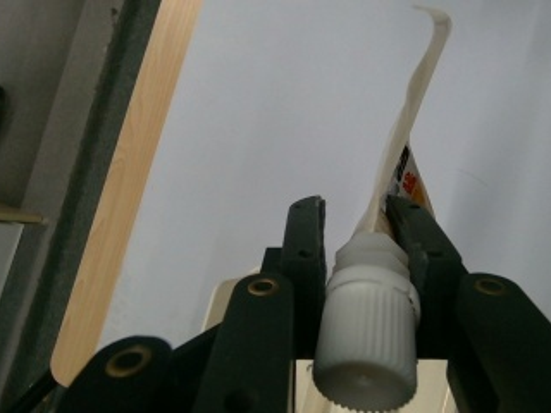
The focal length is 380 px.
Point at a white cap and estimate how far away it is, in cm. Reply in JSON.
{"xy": [364, 372], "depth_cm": 6.9}
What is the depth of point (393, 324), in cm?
7.3
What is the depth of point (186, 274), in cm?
41.6
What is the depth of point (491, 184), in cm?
32.9
